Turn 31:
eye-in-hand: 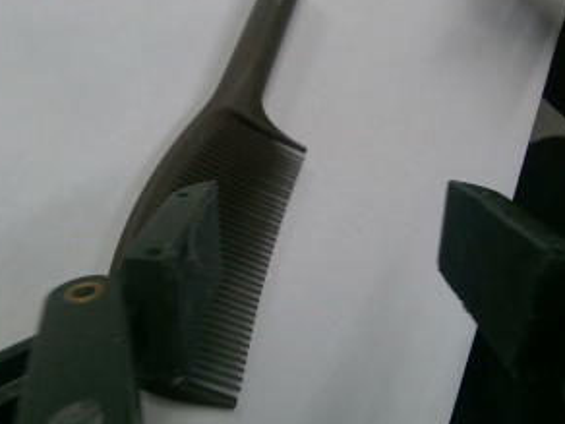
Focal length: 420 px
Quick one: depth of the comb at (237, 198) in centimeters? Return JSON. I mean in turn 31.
{"answer_cm": 16.1}
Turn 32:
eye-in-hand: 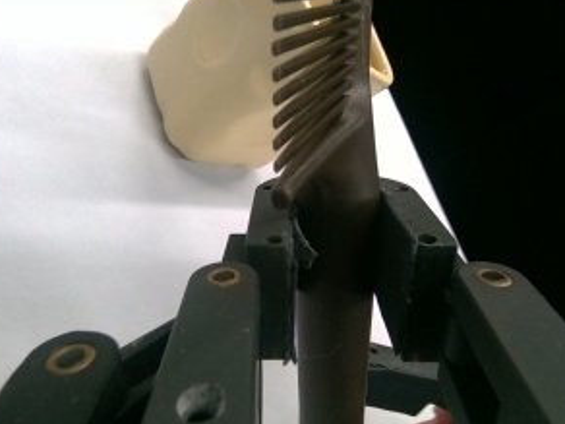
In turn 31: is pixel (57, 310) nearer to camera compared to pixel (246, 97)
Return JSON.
{"answer": true}
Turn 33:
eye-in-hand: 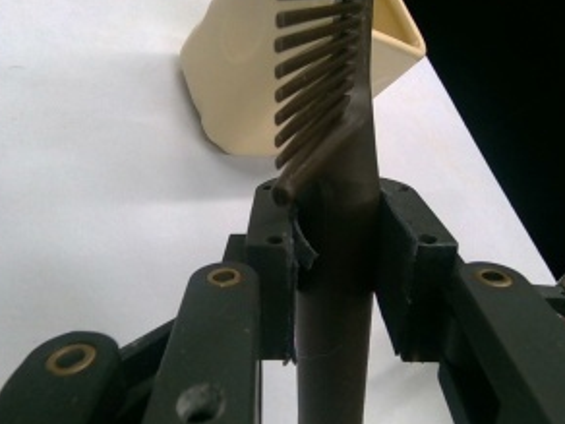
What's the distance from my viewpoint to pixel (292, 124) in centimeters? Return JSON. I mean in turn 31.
{"answer_cm": 19.4}
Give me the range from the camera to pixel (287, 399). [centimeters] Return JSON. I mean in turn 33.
{"answer_cm": 20.3}
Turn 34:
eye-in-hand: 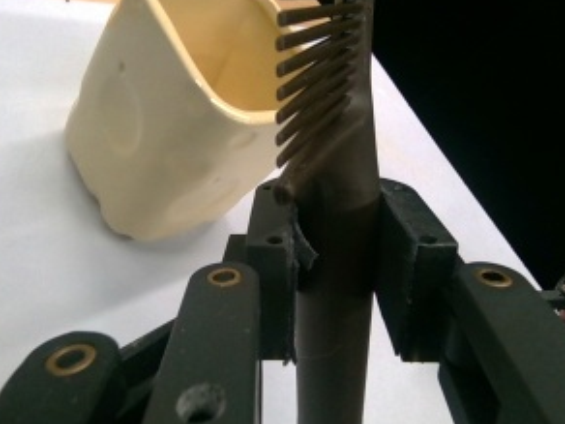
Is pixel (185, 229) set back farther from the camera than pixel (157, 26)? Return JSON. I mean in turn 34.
{"answer": true}
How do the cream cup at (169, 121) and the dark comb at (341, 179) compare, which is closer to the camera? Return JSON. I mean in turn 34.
{"answer": "dark comb"}
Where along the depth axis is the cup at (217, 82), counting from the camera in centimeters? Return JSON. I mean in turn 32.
{"answer_cm": 20.4}
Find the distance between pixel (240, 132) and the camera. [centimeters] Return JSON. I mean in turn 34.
{"answer_cm": 15.3}
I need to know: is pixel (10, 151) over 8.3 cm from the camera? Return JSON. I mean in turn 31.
{"answer": true}
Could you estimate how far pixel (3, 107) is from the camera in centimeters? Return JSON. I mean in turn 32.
{"answer_cm": 17.6}
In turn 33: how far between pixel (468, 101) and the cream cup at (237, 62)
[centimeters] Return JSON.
{"answer_cm": 116.0}
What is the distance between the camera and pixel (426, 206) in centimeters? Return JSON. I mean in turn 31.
{"answer_cm": 20.5}
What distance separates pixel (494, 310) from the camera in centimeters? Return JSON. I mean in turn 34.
{"answer_cm": 6.4}
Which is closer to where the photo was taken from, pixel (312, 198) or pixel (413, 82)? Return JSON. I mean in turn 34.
{"answer": "pixel (312, 198)"}
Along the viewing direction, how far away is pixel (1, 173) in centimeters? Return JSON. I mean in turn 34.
{"answer_cm": 20.0}
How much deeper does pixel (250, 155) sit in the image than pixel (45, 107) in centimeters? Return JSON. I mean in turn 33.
{"answer_cm": 5.8}
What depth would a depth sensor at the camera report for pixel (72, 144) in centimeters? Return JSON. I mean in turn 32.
{"answer_cm": 19.4}
